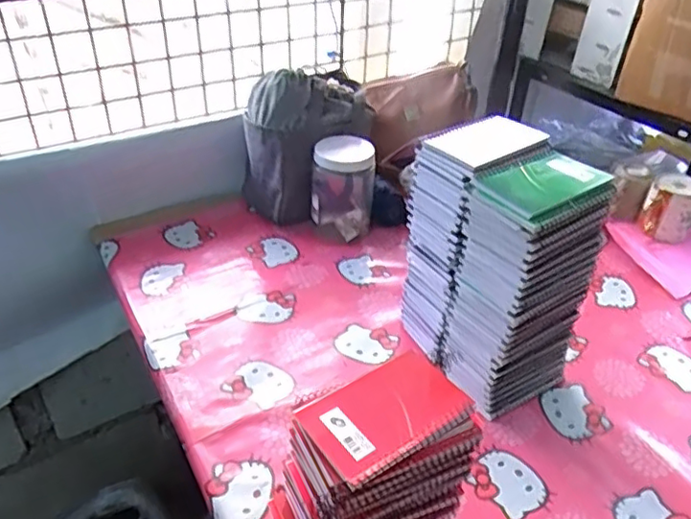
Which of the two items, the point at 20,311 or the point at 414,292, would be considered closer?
the point at 414,292

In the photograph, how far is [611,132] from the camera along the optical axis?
1598 millimetres

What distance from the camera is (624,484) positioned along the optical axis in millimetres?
658

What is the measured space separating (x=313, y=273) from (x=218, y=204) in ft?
0.834

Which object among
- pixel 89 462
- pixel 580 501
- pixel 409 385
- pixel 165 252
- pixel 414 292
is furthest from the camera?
pixel 89 462

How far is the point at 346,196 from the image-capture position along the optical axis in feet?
3.288

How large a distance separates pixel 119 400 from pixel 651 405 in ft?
3.018

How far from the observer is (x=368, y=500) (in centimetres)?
46.6

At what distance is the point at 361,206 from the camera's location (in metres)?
1.015

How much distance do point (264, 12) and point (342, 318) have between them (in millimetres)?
528

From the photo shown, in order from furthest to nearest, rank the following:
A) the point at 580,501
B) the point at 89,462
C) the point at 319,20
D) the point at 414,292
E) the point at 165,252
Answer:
the point at 89,462
the point at 319,20
the point at 165,252
the point at 414,292
the point at 580,501

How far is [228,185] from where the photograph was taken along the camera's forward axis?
1.103m

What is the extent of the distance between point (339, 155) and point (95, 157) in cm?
38.7

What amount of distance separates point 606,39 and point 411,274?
672mm

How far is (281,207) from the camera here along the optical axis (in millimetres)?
1019

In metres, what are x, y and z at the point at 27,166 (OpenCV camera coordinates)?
(-0.478, -0.140, 0.906)

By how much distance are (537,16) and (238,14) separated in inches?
23.99

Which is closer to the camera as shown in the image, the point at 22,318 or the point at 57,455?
the point at 22,318

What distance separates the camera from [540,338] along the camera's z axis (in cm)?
69.7

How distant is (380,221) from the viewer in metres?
1.039

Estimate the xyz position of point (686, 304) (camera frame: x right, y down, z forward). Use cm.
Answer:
(50.6, 6.7, 90.0)

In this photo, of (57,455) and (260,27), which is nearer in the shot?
(260,27)

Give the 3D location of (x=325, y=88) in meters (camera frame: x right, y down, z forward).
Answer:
(-0.032, -0.275, 0.975)
